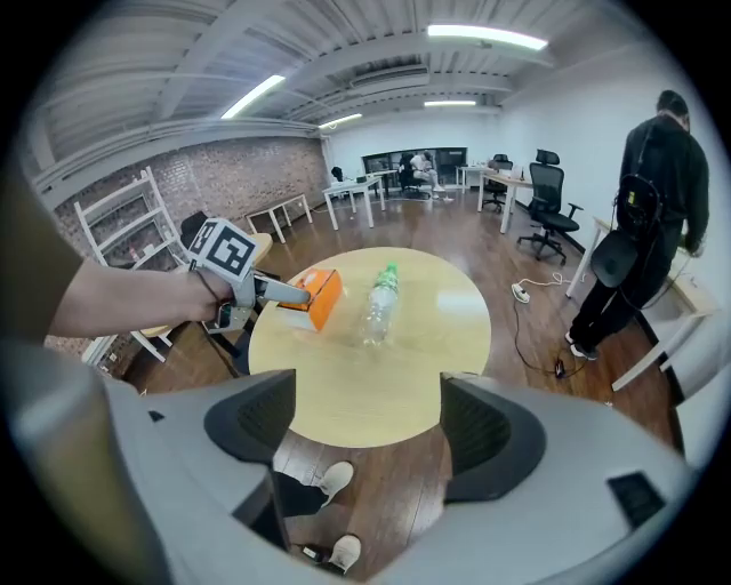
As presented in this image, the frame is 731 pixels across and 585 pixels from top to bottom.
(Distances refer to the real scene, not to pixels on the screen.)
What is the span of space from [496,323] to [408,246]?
1388 millimetres

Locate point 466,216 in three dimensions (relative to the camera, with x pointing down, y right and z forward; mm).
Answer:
(-1281, 1804, 2701)

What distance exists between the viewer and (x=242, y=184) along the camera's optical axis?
2.781m

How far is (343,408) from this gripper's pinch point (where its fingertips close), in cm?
19.0

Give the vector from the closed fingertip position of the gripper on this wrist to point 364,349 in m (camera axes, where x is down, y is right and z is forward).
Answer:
(0.064, 0.005, 0.210)

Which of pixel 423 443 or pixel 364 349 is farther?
pixel 423 443

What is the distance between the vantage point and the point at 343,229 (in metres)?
3.097

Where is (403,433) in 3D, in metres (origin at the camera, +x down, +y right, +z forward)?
(0.203, 0.052, 0.193)

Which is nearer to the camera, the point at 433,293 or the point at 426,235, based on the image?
the point at 433,293

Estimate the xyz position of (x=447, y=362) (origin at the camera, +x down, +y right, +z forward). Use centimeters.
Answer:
(12.8, 13.8, 26.3)

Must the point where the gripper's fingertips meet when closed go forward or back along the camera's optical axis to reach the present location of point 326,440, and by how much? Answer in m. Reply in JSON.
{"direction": "forward", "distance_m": 0.091}

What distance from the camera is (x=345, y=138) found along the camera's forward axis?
462.3 centimetres

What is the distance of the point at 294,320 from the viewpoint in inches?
14.35

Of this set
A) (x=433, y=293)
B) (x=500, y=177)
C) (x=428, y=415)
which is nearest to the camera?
(x=428, y=415)

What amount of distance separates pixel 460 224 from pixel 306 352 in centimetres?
289.0

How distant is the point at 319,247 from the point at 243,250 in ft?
8.371

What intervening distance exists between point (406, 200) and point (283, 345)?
15.186 feet

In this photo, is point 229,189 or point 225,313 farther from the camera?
point 229,189

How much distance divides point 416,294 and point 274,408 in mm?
381

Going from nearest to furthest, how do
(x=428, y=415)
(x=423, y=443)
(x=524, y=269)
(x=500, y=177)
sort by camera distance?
(x=428, y=415) < (x=423, y=443) < (x=524, y=269) < (x=500, y=177)

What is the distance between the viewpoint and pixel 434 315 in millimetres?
346

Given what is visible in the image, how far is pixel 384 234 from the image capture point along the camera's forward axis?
8.295 feet

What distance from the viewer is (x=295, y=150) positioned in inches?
157.03

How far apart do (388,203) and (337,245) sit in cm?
234.5

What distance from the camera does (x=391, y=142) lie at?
4.379 metres

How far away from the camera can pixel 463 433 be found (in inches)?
2.39

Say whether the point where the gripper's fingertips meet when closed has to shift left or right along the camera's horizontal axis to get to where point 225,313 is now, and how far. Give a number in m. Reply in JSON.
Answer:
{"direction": "left", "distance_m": 0.205}
